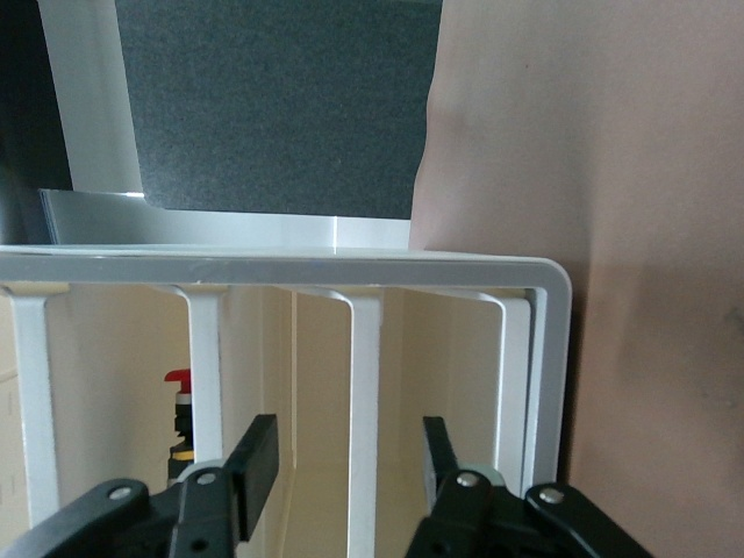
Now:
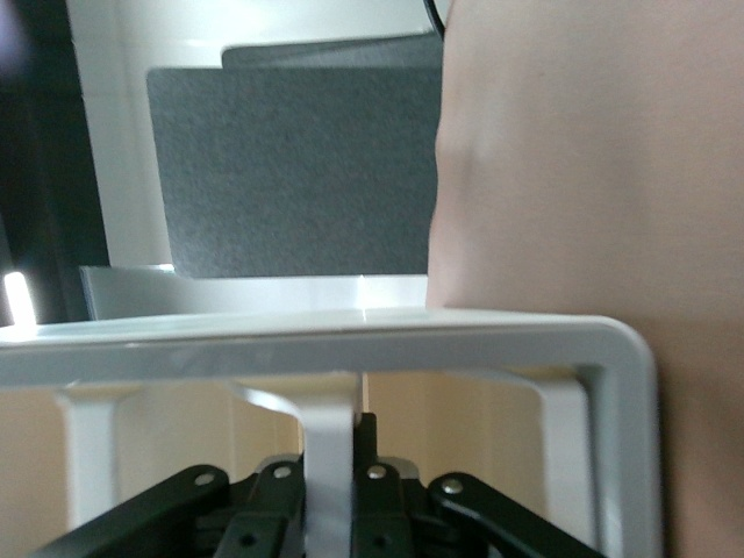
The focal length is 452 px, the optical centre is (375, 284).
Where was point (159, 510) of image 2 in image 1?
on the gripper
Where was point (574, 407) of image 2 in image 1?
[522, 317]
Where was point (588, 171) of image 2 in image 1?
[550, 154]
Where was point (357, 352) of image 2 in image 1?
[386, 272]
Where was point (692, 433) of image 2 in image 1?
[591, 333]
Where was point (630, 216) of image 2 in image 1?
[573, 192]
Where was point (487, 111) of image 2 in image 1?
[478, 83]
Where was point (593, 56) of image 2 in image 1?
[563, 66]
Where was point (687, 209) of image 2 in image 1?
[605, 192]
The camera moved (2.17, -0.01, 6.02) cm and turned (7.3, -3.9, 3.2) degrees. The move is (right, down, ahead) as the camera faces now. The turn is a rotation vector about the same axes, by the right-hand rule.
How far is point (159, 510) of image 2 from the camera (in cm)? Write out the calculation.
Match in image 1: it moves with the camera, so can't triangulate
Depth ≈ 10.1 cm
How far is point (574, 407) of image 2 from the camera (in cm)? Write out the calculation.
Match in image 1: (522, 317)
Lens distortion: small
With the camera's turn undone = (522, 317) rotated by (-7.3, 3.9, -3.2) degrees = (563, 368)
Shift in y = 368 − 407 = -39 px
Pixels from centre = 368 − 284 = 84 px
Depth = (focal length × move down − pixels from centre × move ahead) / shift = (452 × (-0.01) − 84 × 6.02) / (-39) = (-4.52 − 505.68) / (-39) = -510.2 / (-39) = 13.1 cm
